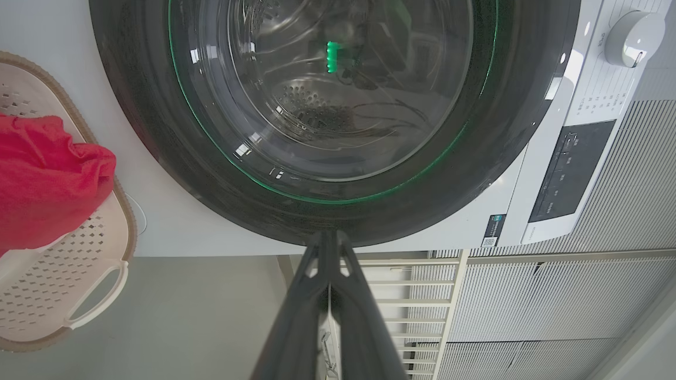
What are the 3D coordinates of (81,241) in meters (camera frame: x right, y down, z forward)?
(-0.408, 0.081, 0.422)

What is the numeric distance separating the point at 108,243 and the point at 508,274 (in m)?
1.95

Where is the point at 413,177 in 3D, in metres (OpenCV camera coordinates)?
(0.106, -0.018, 0.412)

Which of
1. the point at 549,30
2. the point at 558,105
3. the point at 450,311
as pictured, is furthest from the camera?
the point at 450,311

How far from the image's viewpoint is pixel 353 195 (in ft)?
1.45

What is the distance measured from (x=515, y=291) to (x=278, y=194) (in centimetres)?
189.3

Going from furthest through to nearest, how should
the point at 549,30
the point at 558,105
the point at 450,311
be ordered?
the point at 450,311
the point at 558,105
the point at 549,30

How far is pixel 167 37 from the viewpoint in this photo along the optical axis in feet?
1.10

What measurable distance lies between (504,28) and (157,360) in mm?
1000

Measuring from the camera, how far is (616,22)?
0.35 metres

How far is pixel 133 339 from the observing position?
628 millimetres

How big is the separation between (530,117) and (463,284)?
169.0cm

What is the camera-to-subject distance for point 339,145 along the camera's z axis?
440mm

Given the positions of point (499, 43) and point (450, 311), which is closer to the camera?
point (499, 43)

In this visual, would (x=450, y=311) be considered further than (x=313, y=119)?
Yes

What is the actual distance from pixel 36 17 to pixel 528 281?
2221mm

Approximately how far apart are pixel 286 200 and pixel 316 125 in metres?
0.12

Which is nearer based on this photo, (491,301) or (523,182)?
(523,182)

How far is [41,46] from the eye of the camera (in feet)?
1.21

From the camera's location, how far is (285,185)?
0.44 meters

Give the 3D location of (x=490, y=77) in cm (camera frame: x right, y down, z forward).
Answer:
(17.2, -12.8, 33.3)

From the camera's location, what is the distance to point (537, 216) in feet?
1.58

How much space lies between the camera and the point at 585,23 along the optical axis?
0.35 meters
